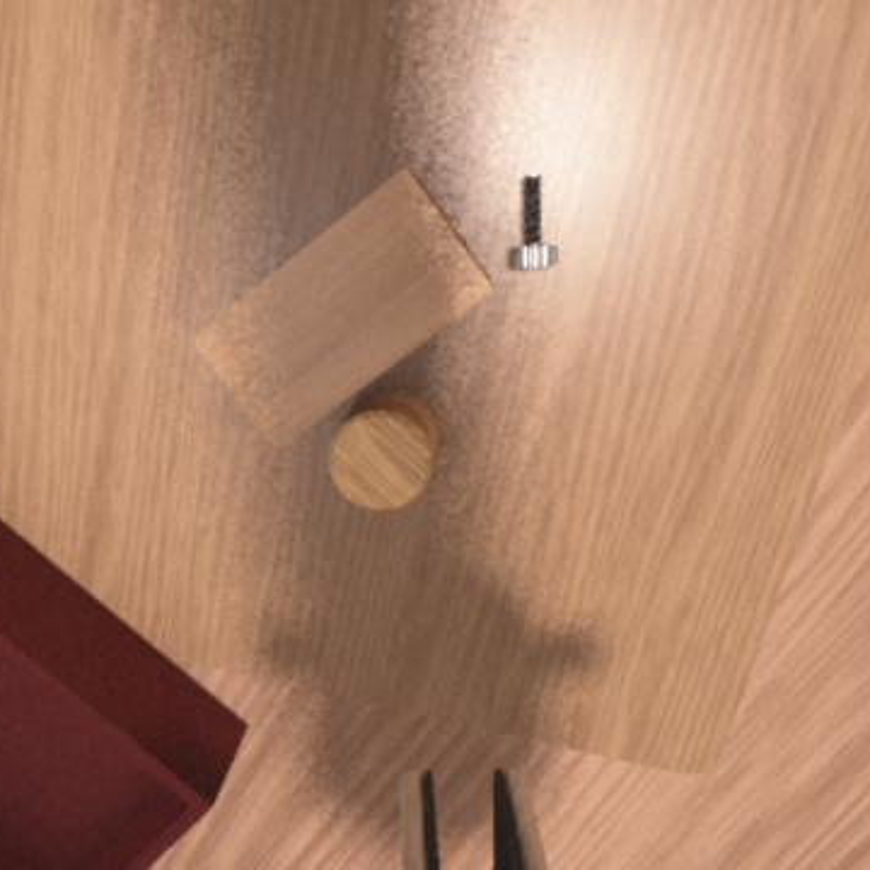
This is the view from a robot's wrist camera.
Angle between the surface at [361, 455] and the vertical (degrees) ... 90
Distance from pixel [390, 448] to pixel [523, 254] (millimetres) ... 70
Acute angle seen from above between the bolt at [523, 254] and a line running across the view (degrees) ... 88
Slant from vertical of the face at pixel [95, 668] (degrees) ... 0
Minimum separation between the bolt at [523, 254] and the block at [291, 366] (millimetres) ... 7
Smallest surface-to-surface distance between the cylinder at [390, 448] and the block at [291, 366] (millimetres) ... 7
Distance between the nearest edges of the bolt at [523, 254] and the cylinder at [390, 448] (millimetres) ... 52
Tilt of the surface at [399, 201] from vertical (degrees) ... 90
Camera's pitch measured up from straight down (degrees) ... 15
